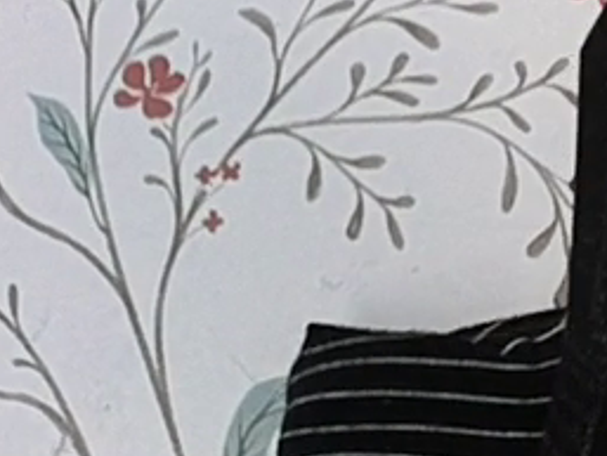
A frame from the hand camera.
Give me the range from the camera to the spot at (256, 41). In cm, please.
~17.3 cm.
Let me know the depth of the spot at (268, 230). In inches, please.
~6.1 in.
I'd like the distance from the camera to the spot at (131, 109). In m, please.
~0.169 m.
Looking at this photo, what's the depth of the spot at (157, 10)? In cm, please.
~18.0 cm.
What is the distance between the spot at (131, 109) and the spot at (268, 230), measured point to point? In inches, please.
~1.7 in.
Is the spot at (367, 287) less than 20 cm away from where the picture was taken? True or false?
True.
